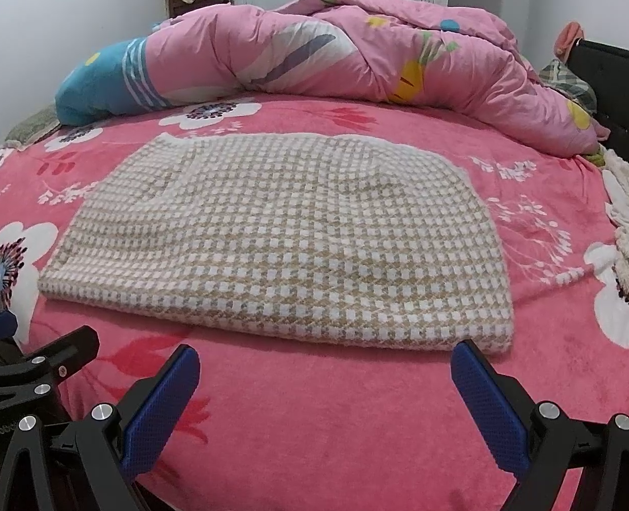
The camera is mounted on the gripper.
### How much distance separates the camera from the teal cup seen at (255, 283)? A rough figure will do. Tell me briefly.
I can't spot any teal cup.

### At which pixel can you see a plush pink blanket, and how far away, in mm?
(352, 432), 174 mm

